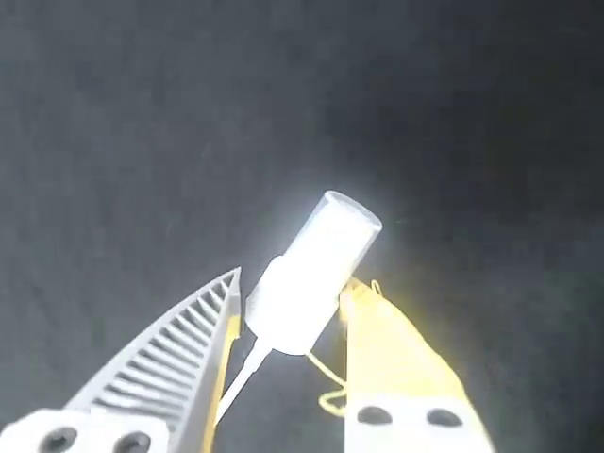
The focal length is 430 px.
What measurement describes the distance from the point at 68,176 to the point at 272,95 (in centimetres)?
10.6

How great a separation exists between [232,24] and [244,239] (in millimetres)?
86

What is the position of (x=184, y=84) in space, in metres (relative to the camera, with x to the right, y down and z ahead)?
(-0.044, -0.057, 0.178)

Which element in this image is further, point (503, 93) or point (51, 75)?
point (51, 75)

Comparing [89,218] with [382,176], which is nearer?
[382,176]

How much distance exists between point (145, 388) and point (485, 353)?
132mm

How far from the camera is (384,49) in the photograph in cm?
15.5

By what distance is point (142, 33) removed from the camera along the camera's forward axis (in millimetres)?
180

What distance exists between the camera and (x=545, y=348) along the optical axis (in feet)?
0.522

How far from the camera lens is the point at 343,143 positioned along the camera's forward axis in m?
0.165

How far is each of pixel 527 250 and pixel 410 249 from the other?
0.040 m

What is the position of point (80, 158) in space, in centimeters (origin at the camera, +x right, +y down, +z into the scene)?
(-9.7, -2.9, 19.9)

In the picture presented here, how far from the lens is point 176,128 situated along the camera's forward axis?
0.600ft

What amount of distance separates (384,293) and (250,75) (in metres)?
0.101

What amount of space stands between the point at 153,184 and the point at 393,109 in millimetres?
107

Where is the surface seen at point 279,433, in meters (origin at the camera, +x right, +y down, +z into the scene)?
(-0.005, 0.097, 0.197)

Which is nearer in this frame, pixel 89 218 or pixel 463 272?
pixel 463 272

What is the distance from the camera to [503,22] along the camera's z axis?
14.4 cm

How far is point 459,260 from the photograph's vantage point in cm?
16.1

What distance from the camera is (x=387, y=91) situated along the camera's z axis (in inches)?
6.19

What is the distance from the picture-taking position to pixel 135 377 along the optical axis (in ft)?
0.283
